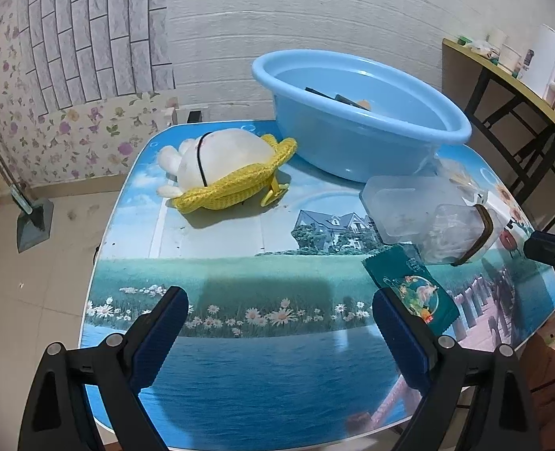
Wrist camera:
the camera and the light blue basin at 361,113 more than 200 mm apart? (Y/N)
N
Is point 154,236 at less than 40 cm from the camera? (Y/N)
Y
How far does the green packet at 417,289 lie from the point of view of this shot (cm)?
The green packet at 417,289 sits about 16 cm away.
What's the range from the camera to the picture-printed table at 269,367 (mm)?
That's 135 mm.
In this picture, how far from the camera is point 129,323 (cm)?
The depth is 14 cm.
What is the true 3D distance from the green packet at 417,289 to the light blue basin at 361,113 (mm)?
136 mm or so.
